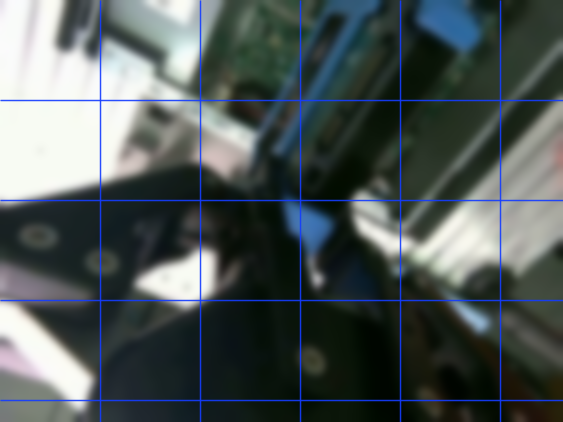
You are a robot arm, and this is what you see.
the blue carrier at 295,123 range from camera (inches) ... 6.1
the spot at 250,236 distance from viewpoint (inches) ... 4.1
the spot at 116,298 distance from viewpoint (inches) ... 2.5
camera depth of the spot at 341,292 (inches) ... 4.6
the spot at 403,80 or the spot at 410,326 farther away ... spot at 403,80
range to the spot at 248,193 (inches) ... 4.6
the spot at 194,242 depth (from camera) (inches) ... 4.2
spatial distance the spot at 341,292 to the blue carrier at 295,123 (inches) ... 3.1
